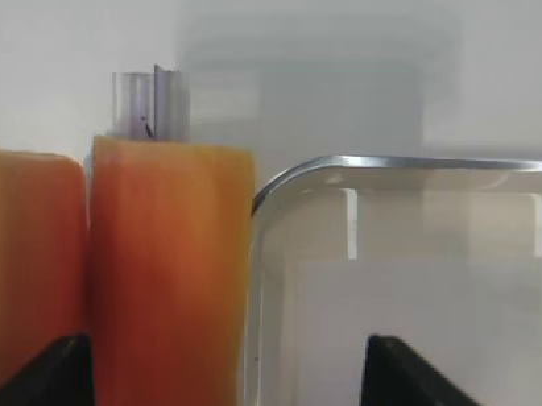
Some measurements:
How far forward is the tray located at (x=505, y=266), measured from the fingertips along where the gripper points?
Around 88 mm.
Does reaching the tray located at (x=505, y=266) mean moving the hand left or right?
Right.
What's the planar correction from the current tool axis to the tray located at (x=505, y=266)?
Right: 92 mm, then down: 24 mm.
